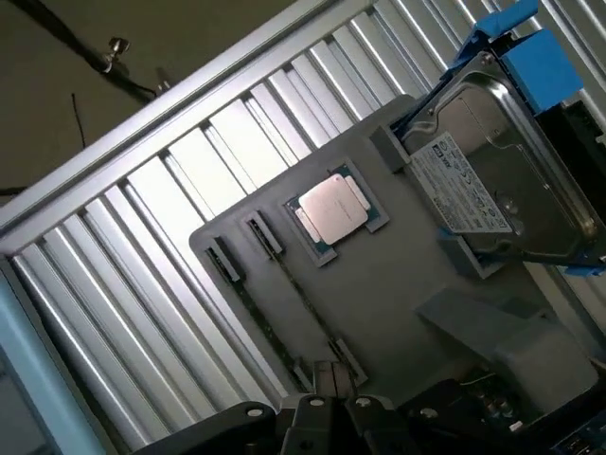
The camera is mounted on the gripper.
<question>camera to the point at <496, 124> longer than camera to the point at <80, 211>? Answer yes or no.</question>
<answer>No</answer>
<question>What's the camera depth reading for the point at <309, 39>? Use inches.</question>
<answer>11.6 in</answer>
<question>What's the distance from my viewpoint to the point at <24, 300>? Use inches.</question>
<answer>10.8 in</answer>
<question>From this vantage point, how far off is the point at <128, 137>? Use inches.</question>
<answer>11.5 in</answer>
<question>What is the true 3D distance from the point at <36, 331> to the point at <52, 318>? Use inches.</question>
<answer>1.1 in</answer>
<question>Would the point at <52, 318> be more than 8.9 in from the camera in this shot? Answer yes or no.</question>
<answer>Yes</answer>
